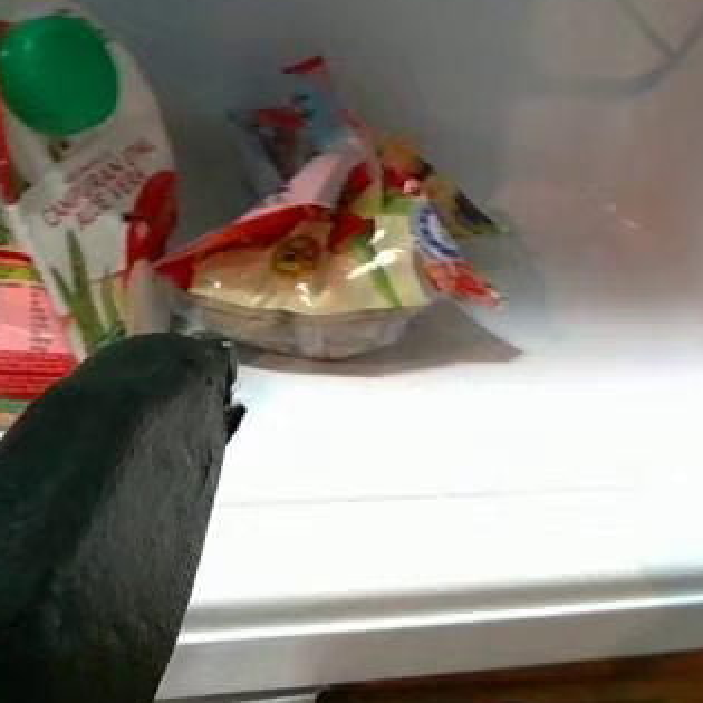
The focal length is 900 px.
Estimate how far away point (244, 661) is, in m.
0.201
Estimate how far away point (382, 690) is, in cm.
22.3
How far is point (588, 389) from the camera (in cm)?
28.5
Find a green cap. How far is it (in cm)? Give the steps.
Pixel: (56, 76)
Edges: (42, 15), (72, 134)
Size in the image = √((72 - 42)² + (134 - 15)²) = 123 px
Physical size ≈ 2.9 cm
Depth = focal length · physical size / size in the image = 900 · 2.9 / 123 = 21.2 cm
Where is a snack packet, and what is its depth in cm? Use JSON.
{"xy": [329, 255], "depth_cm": 26.3}
